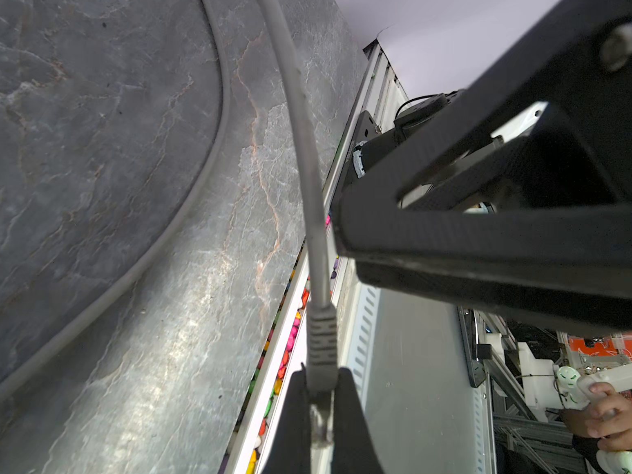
**Question:** how far away is pixel (208, 362) from the camera in this shot
A rough figure will do. Spell it out.
**Answer:** Eighteen centimetres.

**Question:** What distance is pixel (445, 233) from the camera at? A rough figure will do. Spell it out.
**Answer:** Six centimetres.

**Question:** Pixel (476, 43) and pixel (95, 410): which one is nearer to the camera?
**Answer:** Pixel (95, 410).

**Question:** Is pixel (613, 93) nearer than 4 centimetres to the camera or not? (Y/N)
**Answer:** N.

**Question:** Does pixel (246, 9) or pixel (18, 68) sit farther from the camera?
**Answer:** Pixel (246, 9).

